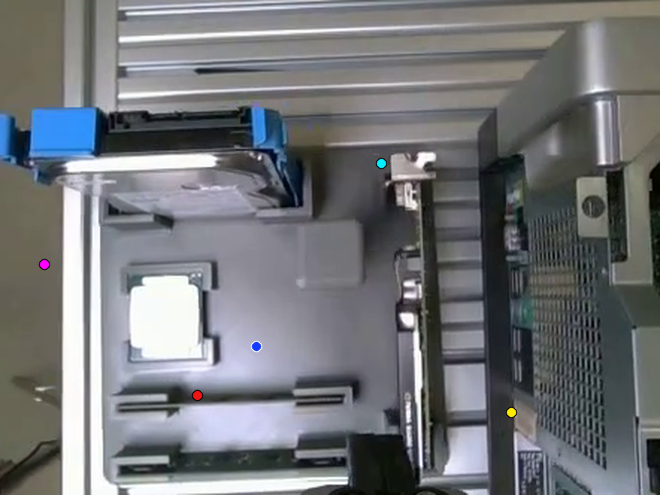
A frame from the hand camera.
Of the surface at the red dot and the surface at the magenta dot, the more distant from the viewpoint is the surface at the magenta dot.
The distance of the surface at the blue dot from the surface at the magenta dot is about 41 inches.
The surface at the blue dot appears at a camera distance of 15 inches.
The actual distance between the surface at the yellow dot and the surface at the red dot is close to 8 inches.
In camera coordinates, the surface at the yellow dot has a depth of 14 inches.
